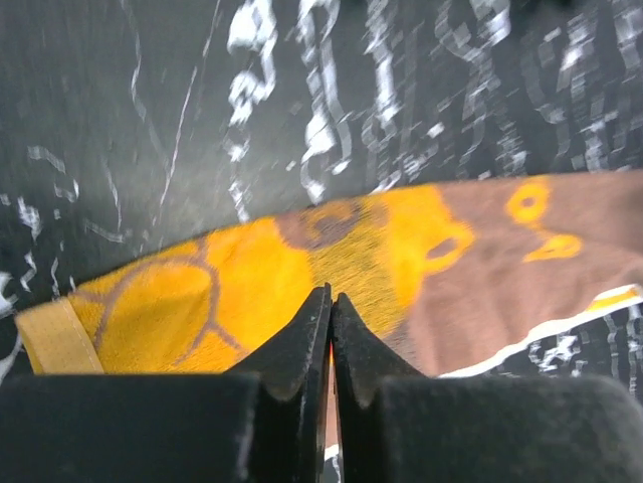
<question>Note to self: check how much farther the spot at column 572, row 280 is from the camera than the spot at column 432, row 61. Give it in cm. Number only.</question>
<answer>4.8</answer>
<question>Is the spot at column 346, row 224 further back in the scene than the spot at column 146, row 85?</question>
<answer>yes</answer>
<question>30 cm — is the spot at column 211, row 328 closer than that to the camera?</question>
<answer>yes</answer>
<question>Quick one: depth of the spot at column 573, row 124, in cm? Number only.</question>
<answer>32.2</answer>
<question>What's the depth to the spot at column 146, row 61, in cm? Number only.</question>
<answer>18.9</answer>
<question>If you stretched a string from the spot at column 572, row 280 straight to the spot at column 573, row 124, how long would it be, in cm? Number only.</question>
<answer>11.8</answer>
